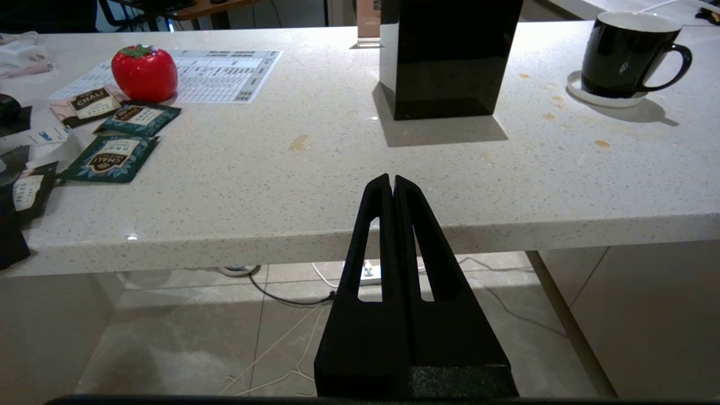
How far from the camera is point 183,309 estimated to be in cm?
126.6

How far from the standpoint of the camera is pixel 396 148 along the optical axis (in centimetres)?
43.8

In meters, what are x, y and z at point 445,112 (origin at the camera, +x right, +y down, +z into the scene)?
(0.108, -0.121, 0.487)

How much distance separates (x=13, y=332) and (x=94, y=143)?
79.9cm

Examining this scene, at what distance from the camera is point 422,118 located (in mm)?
489

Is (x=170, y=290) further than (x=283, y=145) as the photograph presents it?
Yes

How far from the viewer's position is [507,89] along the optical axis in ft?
1.803

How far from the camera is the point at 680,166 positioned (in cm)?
40.3

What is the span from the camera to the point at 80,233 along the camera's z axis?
1.118ft

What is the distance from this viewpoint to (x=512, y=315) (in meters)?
1.246

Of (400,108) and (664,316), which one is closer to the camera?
(400,108)

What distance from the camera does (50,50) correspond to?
0.701 meters

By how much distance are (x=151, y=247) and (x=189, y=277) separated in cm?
115.0

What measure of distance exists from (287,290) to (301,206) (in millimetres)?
1038

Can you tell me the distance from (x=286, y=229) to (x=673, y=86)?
60.2cm

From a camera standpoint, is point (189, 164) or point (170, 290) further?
point (170, 290)

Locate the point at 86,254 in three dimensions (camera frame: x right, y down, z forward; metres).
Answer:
(-0.262, 0.049, 0.339)

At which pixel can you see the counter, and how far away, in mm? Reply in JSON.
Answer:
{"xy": [349, 169], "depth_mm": 407}
